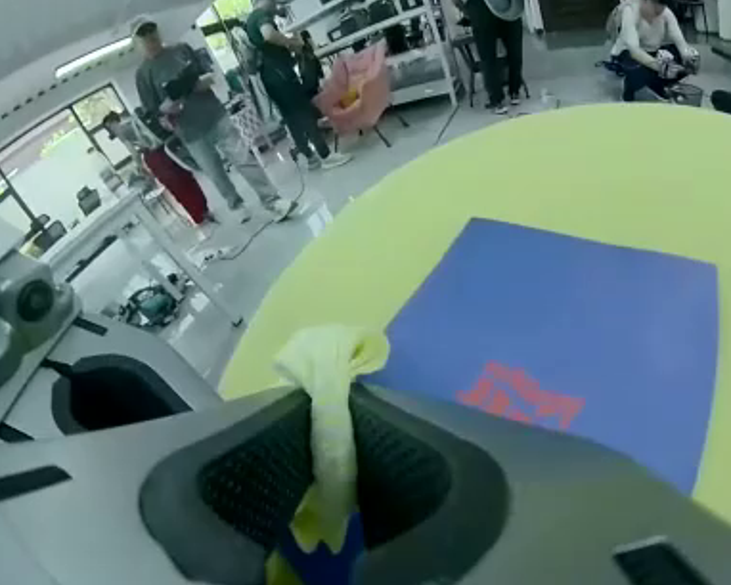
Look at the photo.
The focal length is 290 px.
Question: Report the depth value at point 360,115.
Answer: 2208 millimeters

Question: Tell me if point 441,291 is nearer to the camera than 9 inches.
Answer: yes

